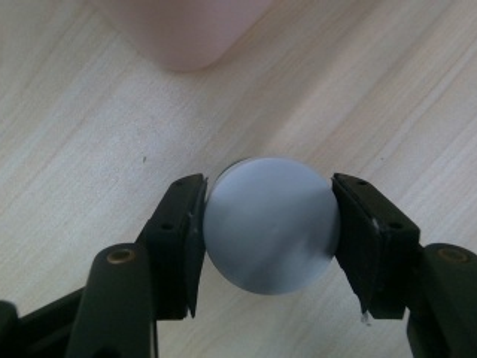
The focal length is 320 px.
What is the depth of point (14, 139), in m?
0.138
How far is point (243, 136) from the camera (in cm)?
14.6
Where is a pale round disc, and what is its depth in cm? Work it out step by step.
Position in the image: (270, 212)
Opposite edges: (204, 225), (339, 225)
Apparent size = 339 - 204 = 135 px
Real size ≈ 3.9 cm
Depth = focal length · real size / apparent size = 320 · 3.9 / 135 = 9.2 cm
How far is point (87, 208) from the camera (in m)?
0.143
